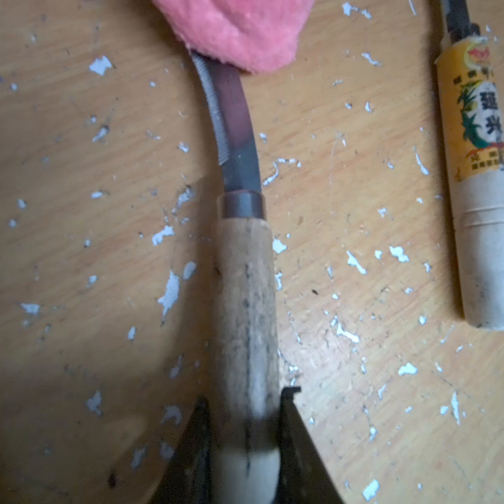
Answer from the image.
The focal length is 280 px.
<question>Toward which side of the image, left or right, must the yellow label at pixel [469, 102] move to be horizontally centred?</question>
<answer>left</answer>
<question>Can you tell me if the pink rag is right or left of the yellow label in this shot?</question>
<answer>left</answer>
